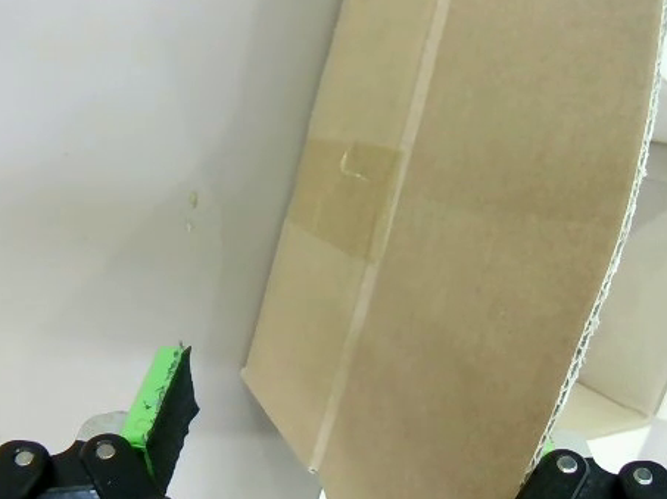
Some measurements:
Give me the range from the camera to the spot at pixel x=230, y=64. In centimeters, please. Answer in JSON. -> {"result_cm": 27.5}
the spot at pixel x=56, y=200 further from lens than the spot at pixel x=230, y=256
Answer in JSON. -> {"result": false}
Depth reading at the spot at pixel x=336, y=268? In centimeters, please. Answer in JSON. -> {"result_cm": 24.0}
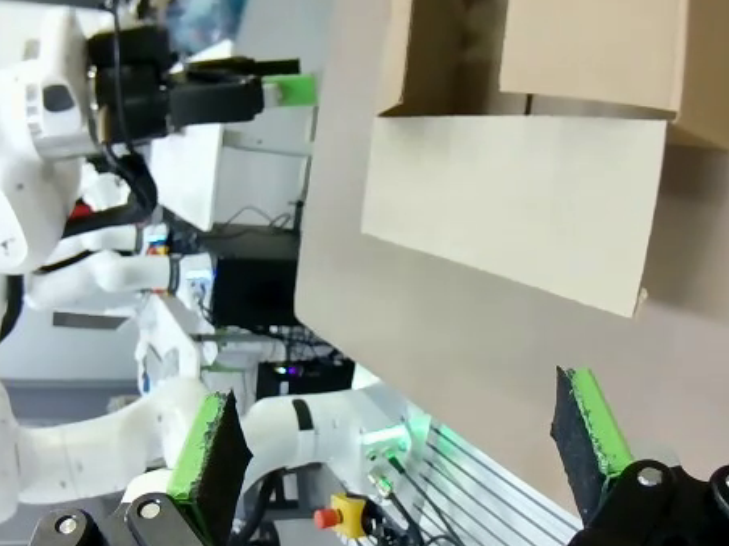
Give me the range from the camera to the spot at pixel x=262, y=392. In centimeters, please. Answer in JSON. -> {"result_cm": 216.9}
the spot at pixel x=495, y=28 further from lens than the spot at pixel x=579, y=213
Answer in JSON. -> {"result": true}
Depth reading at the spot at pixel x=284, y=369? In centimeters, please. Answer in JSON. -> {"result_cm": 221.0}
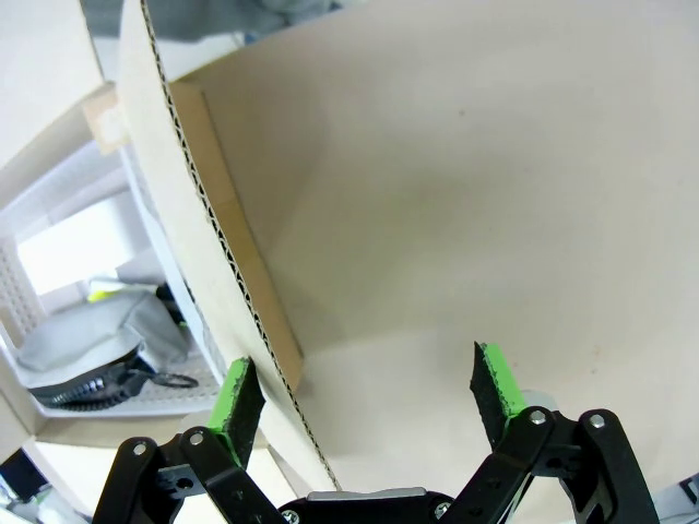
Give me the range from the camera to the spot at pixel x=264, y=50. In centimeters, please. Answer in JSON. -> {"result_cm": 25.8}
the spot at pixel x=561, y=138 further from lens than the spot at pixel x=224, y=464
Answer in JSON. -> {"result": true}
Depth reading at the spot at pixel x=126, y=210? In centimeters, please. Answer in JSON. -> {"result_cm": 30.9}
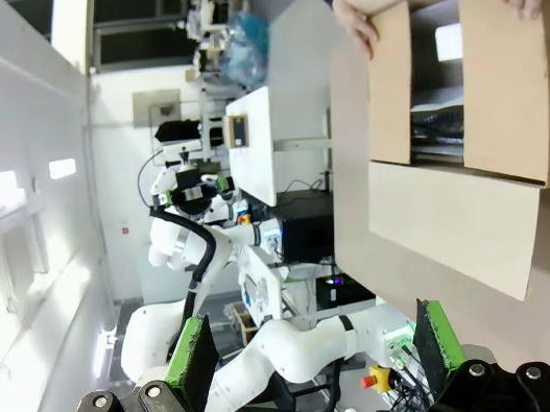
Give me the range from the camera to the spot at pixel x=264, y=66. In centimeters, please. Answer in JSON. -> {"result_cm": 398.3}
the spot at pixel x=355, y=152 further from lens than the spot at pixel x=113, y=158
Answer in JSON. -> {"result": false}
Depth reading at the spot at pixel x=29, y=50? In centimeters, please. Answer in JSON. -> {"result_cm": 289.1}
